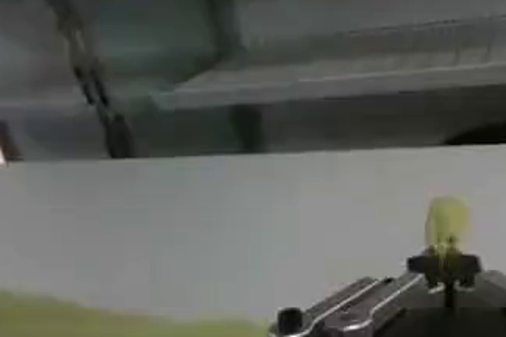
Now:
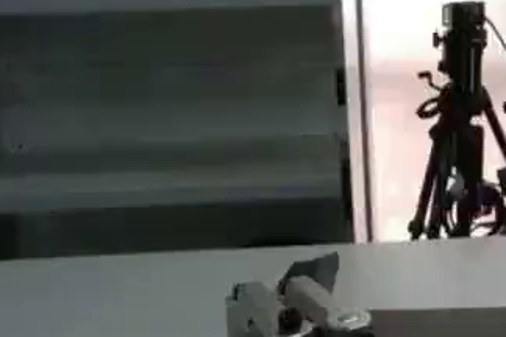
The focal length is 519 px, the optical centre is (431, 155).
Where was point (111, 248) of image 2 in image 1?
[340, 133]
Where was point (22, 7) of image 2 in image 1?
out of view
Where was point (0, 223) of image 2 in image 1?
[250, 111]
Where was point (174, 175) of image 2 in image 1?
[403, 61]
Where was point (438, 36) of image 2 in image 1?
out of view
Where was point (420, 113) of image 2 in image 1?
out of view
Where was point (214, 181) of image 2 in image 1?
[446, 67]
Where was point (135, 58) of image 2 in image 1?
out of view
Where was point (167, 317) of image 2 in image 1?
out of view
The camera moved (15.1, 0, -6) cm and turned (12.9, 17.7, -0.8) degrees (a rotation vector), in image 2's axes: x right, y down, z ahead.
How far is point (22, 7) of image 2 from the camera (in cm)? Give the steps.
Match in image 1: out of view, so can't triangulate
Depth ≈ 90.3 cm
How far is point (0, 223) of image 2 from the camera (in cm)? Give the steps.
Match in image 1: (250, 111)
Lens distortion: too large to triangulate
Depth ≈ 127.6 cm
